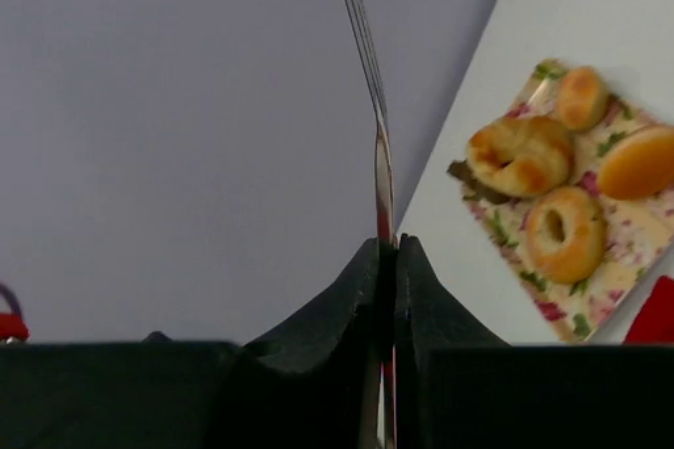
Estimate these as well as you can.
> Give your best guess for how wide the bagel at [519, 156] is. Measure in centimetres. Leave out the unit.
10.9
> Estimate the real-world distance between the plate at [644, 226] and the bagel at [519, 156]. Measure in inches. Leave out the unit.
5.4
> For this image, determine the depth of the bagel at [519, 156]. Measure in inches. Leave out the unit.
20.9
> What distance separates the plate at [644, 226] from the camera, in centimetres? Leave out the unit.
46.0
